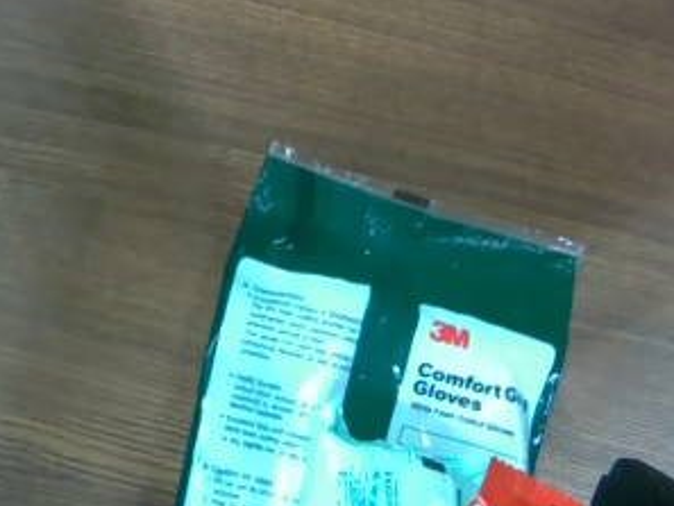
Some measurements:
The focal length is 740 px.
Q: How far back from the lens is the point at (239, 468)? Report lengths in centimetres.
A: 25.9 cm
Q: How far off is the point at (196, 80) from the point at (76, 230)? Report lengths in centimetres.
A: 8.1 cm
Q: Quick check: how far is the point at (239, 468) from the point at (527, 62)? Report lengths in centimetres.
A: 22.4 cm
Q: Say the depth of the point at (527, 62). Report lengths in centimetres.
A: 35.4 cm
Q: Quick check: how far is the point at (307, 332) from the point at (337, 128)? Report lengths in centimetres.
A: 9.2 cm
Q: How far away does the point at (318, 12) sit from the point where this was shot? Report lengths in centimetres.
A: 32.8 cm
